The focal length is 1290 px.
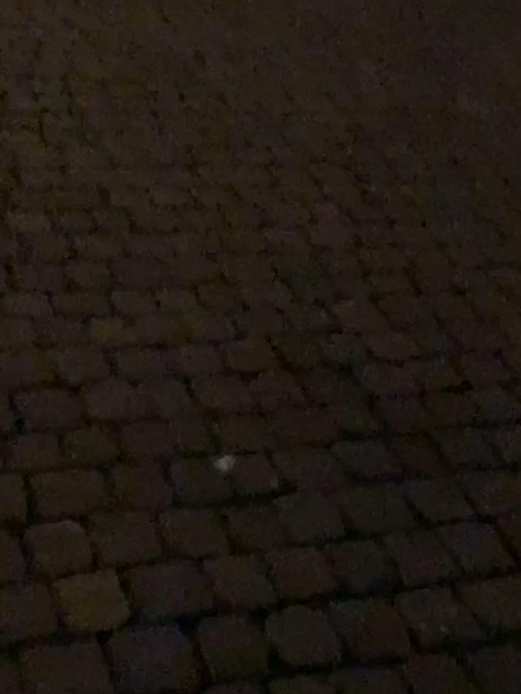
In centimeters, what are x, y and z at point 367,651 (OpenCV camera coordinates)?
(14, 41, 180)

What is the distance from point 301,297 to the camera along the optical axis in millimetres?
2596

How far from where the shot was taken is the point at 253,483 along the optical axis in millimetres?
2082

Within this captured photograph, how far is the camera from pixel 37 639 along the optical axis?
172cm

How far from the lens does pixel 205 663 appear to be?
1.74 m

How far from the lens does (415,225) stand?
296cm

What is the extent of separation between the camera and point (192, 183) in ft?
9.76

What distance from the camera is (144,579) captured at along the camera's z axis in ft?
6.08

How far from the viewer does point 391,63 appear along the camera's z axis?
400cm

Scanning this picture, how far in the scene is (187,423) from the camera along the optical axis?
218cm
